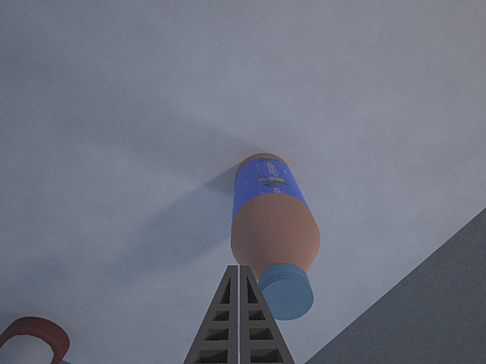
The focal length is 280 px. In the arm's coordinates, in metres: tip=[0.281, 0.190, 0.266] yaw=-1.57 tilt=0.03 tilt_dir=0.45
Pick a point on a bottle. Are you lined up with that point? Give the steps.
Bottle: pixel (274, 233)
Going straight down, the gripper lands at: (240, 157)
Error right in the image ≈ 0.023 m
Error up in the image ≈ -0.006 m
Image right, in the arm's axes = (cos(yaw), sin(yaw)) = (cos(-1.57), sin(-1.57)) = (0.001, -1.000)
Image up, in the arm's axes = (-sin(yaw), cos(yaw)) = (1.000, 0.001)
Move = error right × image right + error up × image up = 0.023 × (0.001, -1.000) + (-0.006) × (1.000, 0.001) = (-0.006, -0.023) m
New position = tip + move = (0.281, 0.190) + (-0.006, -0.023) = (0.275, 0.167) m
Length of the move = √((-0.006)² + (-0.023)²) = 0.024 m
Lined up (within 0.02 m)? 0.024 ≥ 0.02, so no
